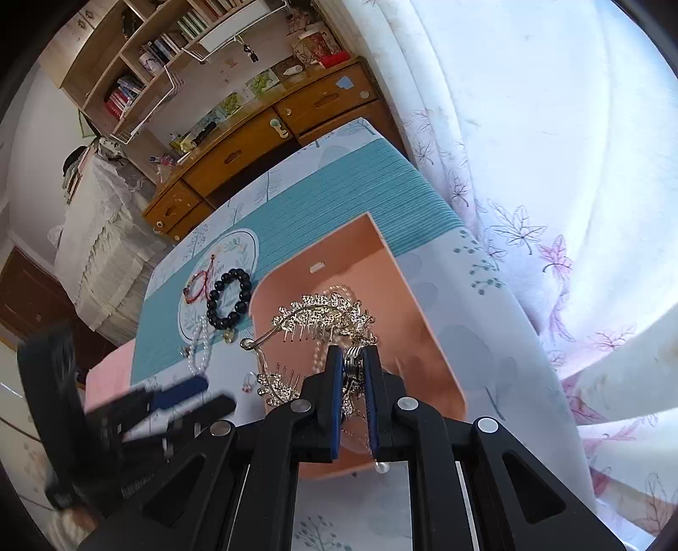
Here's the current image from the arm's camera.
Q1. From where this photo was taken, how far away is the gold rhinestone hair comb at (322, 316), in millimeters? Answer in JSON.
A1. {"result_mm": 144}

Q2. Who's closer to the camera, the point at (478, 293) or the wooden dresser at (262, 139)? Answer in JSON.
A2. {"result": "point at (478, 293)"}

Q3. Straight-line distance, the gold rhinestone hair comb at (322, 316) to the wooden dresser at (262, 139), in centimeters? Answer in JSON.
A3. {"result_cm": 93.8}

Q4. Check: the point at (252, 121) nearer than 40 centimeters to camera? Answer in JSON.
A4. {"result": false}

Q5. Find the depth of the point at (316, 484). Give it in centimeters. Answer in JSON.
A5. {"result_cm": 16.7}

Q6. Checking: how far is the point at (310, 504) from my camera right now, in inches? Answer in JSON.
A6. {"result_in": 6.3}

